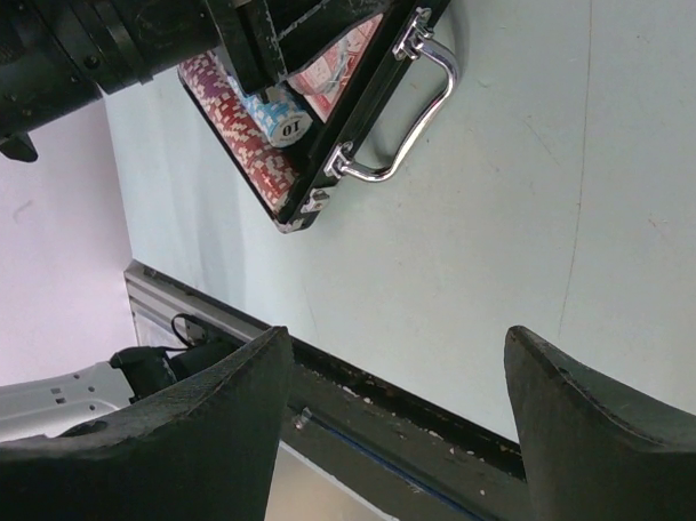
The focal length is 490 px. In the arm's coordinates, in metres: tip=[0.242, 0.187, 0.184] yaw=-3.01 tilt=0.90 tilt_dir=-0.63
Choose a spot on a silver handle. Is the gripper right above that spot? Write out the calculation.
Silver handle: at (416, 45)
Going straight down, the gripper lands at: (612, 232)
Error right in the picture ≈ -0.113 m
Error up in the picture ≈ 0.103 m
Picture right, in the arm's axes = (cos(yaw), sin(yaw)) = (cos(-3.01), sin(-3.01)) = (-0.991, -0.131)
Picture up, in the arm's axes = (-sin(yaw), cos(yaw)) = (0.131, -0.991)
Move = error right × picture right + error up × picture up = -0.113 × (-0.991, -0.131) + 0.103 × (0.131, -0.991) = (0.125, -0.087) m
New position = tip + move = (0.242, 0.187) + (0.125, -0.087) = (0.367, 0.100) m
Length of the move = √(0.125² + (-0.087)²) = 0.152 m
Lined up (within 0.02 m)? 0.152 ≥ 0.02, so no
